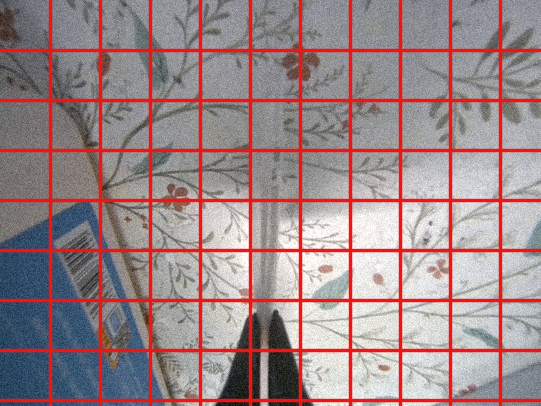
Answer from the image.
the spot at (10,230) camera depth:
7.7 cm
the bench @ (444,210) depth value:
11.9 cm
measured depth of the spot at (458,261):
12.9 cm
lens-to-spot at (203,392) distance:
18.7 cm
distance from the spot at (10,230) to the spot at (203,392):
17.8 cm
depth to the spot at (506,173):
11.0 cm
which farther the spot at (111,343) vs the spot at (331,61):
The spot at (111,343)
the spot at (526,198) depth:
11.4 cm
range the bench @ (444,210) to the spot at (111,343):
18.6 cm
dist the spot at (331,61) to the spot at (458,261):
12.1 cm
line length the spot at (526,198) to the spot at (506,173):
1.8 cm
